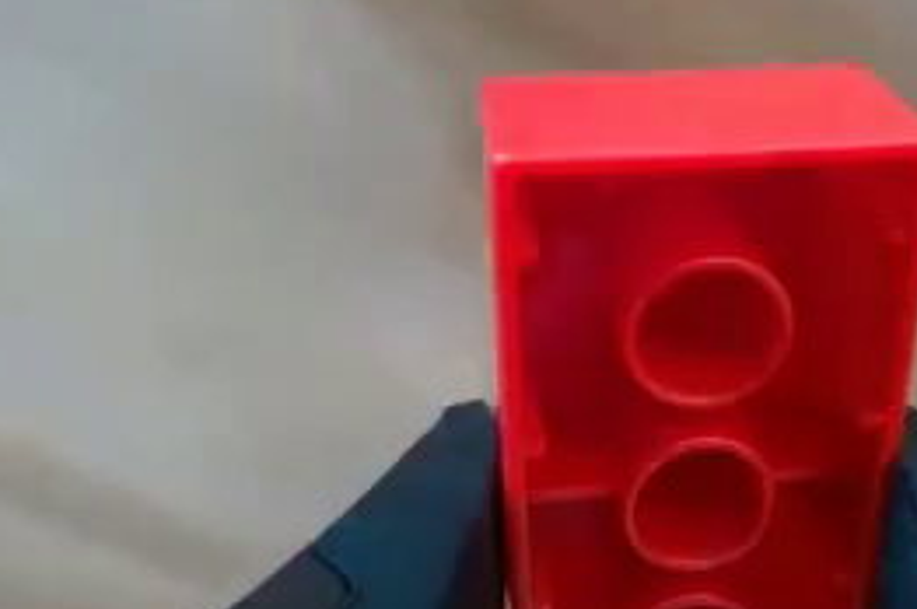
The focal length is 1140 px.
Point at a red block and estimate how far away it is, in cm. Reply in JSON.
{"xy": [715, 197], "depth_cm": 7.9}
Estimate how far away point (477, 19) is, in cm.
14.8
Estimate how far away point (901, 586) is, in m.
0.082
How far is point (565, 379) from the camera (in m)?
0.084
